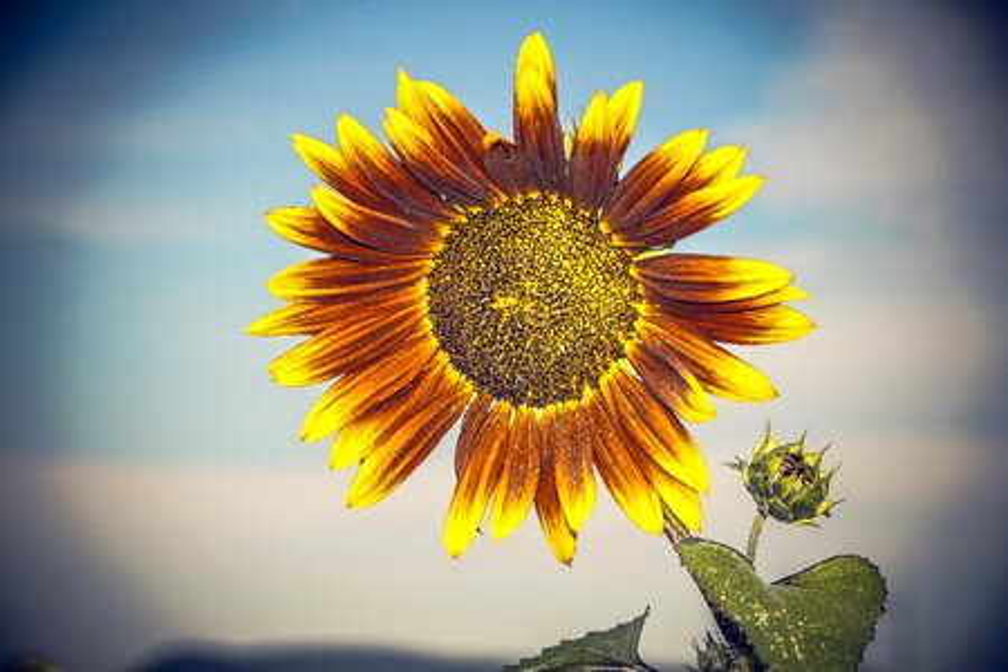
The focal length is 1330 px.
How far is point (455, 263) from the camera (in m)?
0.392
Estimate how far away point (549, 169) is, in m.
0.359
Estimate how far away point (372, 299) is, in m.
0.402
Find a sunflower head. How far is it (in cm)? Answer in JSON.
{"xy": [520, 308], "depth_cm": 37.2}
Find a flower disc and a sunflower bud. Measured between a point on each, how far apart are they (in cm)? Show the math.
Flower disc: at (532, 301), depth ≈ 37.1 cm
Sunflower bud: at (787, 480), depth ≈ 34.9 cm
Offset across the image ≈ 8.2 cm
Depth offset = 37.1 - 34.9 = 2.2 cm
Total distance = √(offset across the image² + depth offset²) = √(8.2² + 2.2²) = 8.5 cm
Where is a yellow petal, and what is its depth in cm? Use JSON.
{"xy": [478, 482], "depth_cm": 39.0}
